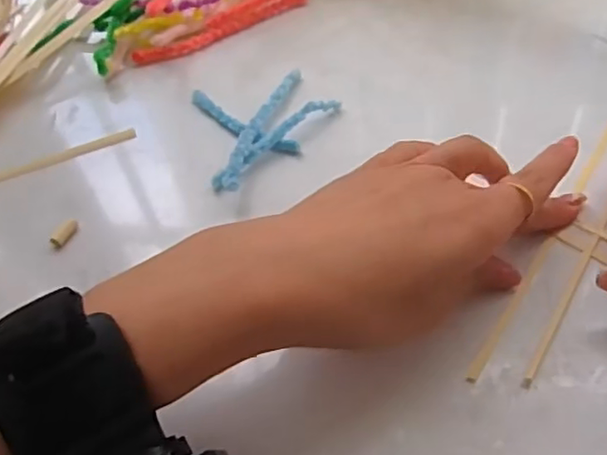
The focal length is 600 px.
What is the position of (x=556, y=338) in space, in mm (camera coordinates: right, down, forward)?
(100, 44, 232)

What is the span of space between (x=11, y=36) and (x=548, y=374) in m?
0.390

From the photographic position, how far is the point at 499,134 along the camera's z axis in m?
0.313

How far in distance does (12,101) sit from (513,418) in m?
0.323

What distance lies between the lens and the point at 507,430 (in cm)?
21.0

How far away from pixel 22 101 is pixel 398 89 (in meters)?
0.223

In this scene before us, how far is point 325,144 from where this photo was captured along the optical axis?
32.5 centimetres

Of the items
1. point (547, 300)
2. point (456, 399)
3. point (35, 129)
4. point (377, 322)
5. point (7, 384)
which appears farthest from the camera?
point (35, 129)

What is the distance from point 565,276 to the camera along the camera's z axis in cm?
24.9

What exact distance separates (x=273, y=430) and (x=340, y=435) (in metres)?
0.024

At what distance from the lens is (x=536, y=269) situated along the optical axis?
0.836 ft

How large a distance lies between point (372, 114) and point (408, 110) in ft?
0.066

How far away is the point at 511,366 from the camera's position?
8.90 inches

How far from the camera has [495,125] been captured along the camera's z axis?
0.318 metres

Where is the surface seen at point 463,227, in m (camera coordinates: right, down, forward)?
(0.055, 0.000, 0.204)

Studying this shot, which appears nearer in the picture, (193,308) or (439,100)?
(193,308)

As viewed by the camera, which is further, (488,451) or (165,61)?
(165,61)

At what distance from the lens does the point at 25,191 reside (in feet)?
1.061

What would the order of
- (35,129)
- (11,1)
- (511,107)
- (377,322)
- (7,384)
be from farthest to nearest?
(11,1)
(35,129)
(511,107)
(377,322)
(7,384)

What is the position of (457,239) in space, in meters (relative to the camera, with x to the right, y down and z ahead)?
(0.052, 0.004, 0.202)

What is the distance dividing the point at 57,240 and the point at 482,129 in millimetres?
222

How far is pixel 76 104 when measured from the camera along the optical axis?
385mm

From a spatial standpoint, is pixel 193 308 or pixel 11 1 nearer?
pixel 193 308
